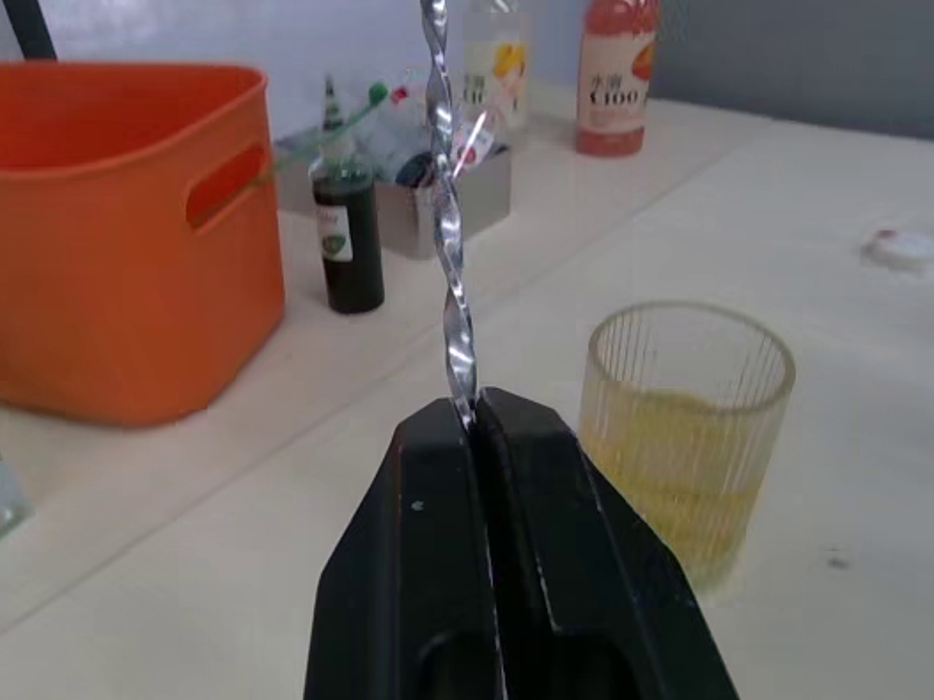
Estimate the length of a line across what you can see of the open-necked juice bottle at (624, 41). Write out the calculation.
Actual span ≈ 6.0 cm
Endpoints: (584, 37), (653, 45)
Apparent span = sqrt((653 - 584)^2 + (45 - 37)^2) = 69 px
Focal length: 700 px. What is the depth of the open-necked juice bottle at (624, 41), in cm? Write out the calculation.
Distance from the camera = focal length * actual span / apparent span = 700 * 6.0 / 69 = 60.9 cm
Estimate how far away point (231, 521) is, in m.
0.321
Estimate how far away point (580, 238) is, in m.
0.515
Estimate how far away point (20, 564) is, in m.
0.311
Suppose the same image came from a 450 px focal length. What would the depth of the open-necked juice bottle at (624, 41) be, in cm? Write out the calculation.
Distance from the camera = focal length * actual span / apparent span = 450 * 6.0 / 69 = 39.1 cm
